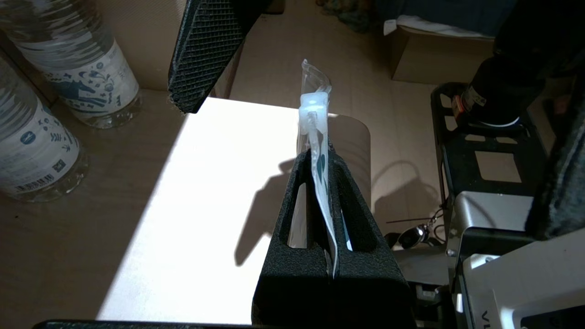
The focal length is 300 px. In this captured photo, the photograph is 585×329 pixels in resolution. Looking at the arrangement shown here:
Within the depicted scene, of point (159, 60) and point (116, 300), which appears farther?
point (159, 60)

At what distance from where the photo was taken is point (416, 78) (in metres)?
1.473

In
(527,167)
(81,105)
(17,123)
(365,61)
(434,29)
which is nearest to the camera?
(17,123)

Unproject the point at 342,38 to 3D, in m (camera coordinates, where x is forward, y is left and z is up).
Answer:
(1.657, -0.266, 0.733)

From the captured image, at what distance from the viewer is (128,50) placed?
0.292m

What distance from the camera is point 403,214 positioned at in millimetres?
1097

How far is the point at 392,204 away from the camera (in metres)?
1.117

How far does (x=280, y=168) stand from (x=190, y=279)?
12.5 cm

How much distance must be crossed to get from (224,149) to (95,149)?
0.127 meters

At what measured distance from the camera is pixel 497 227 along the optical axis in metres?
0.365

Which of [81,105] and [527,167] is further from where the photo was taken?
[527,167]

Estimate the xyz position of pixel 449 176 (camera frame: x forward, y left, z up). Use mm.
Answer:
(416, -216, -9)

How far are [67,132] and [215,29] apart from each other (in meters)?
0.231

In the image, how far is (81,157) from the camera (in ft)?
0.869

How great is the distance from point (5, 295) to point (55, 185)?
0.282 ft

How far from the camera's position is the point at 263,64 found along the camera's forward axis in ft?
4.917

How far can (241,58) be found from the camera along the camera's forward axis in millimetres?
1506

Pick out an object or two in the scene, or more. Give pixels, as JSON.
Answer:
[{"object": "bag", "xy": [320, 168]}]
